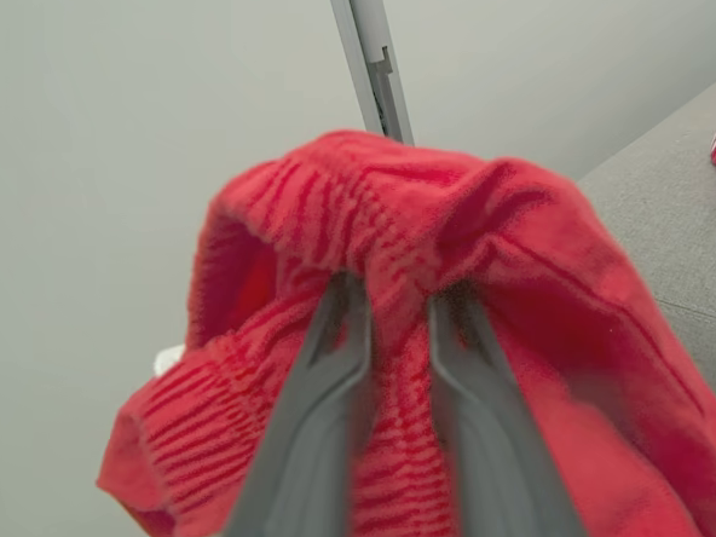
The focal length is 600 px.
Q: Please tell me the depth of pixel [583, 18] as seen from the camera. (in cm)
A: 95 cm from the camera.
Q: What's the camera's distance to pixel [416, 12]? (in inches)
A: 29 in from the camera.
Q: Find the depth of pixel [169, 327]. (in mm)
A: Estimated at 650 mm.
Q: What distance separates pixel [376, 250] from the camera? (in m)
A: Looks like 0.09 m.
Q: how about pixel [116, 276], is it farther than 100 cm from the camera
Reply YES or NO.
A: NO
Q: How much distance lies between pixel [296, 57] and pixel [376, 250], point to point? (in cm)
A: roughly 63 cm
